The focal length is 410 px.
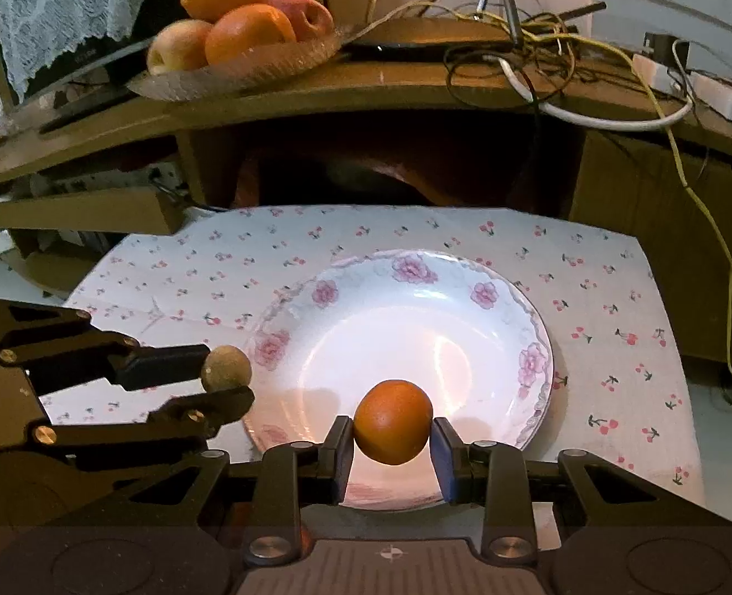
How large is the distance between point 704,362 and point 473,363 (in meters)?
0.567

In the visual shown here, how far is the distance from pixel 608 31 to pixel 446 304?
0.528 meters

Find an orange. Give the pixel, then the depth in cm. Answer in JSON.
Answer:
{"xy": [393, 422], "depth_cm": 13.5}

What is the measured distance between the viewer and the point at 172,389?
273 millimetres

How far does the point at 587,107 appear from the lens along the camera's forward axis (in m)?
0.274

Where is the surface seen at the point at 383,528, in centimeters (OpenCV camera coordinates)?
(0.7, 11.8, 18.7)

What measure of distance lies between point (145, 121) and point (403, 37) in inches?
11.41

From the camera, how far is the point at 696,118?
250 millimetres

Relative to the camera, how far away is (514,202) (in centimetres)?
43.4

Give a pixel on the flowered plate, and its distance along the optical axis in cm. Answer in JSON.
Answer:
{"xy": [534, 336], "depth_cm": 22.4}

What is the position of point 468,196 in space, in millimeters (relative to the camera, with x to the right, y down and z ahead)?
(108, -109, 420)

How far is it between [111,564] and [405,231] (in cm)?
34.5

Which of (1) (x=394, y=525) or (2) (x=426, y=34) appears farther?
(2) (x=426, y=34)

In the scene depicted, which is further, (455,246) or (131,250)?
(131,250)

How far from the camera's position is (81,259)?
701mm

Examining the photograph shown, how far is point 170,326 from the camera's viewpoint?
0.320 meters

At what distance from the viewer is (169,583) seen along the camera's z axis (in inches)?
1.63

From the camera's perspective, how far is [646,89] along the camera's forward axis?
0.259 m

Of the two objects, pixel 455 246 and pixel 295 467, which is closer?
pixel 295 467
